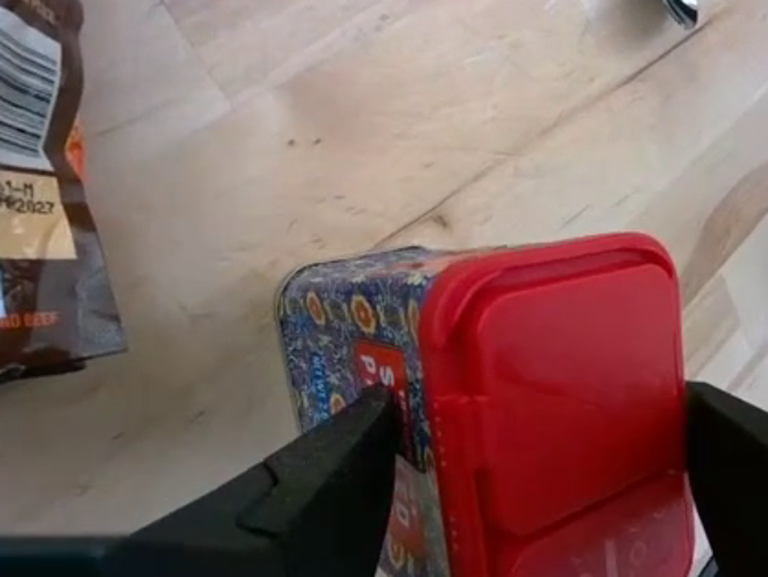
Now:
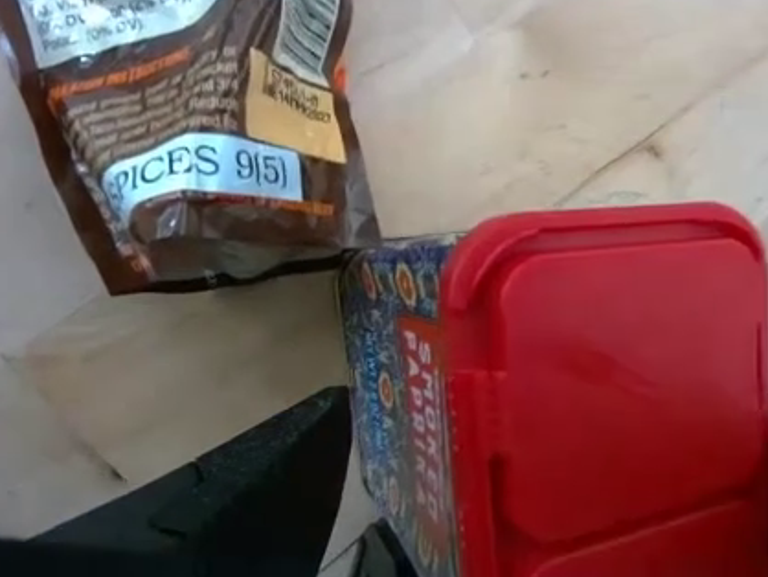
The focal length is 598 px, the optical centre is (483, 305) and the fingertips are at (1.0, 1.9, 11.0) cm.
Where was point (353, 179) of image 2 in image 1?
[87, 273]
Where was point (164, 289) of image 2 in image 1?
out of view
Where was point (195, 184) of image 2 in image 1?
out of view
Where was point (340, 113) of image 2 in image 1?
[69, 196]
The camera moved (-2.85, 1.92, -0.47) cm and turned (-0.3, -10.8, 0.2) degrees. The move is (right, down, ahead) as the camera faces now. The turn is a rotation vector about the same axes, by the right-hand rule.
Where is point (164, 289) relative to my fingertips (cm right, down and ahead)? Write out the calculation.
Match in image 1: out of view, so can't triangulate
Depth ≈ 11.6 cm
Right of the camera = (x - centre x) · depth / focal length = (164 - 483) · 11.6 / 598 = -6.2 cm
Down from the camera = (y - centre y) · depth / focal length = (289 - 305) · 11.6 / 598 = -0.3 cm
From the fingertips = (right, down, depth) - fingertips = (-6.2, -0.3, 11.6) - (1.0, 1.9, 11.0) = (-7.2, -2.2, 0.6) cm
Between the fingers? no
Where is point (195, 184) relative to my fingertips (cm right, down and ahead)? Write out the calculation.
Match in image 1: out of view, so can't triangulate
Depth ≈ 9.2 cm
Right of the camera = (x - centre x) · depth / focal length = (195 - 483) · 9.2 / 598 = -4.4 cm
Down from the camera = (y - centre y) · depth / focal length = (184 - 305) · 9.2 / 598 = -1.9 cm
From the fingertips = (right, down, depth) - fingertips = (-4.4, -1.9, 9.2) - (1.0, 1.9, 11.0) = (-5.4, -3.8, -1.8) cm
Between the fingers? no
